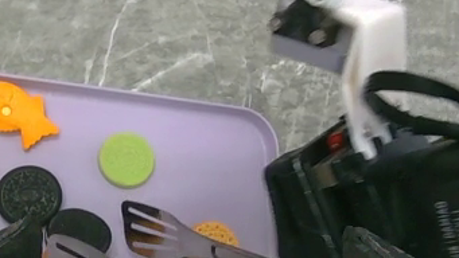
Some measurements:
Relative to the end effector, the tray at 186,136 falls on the left.
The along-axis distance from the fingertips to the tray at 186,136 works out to 22.8 cm.
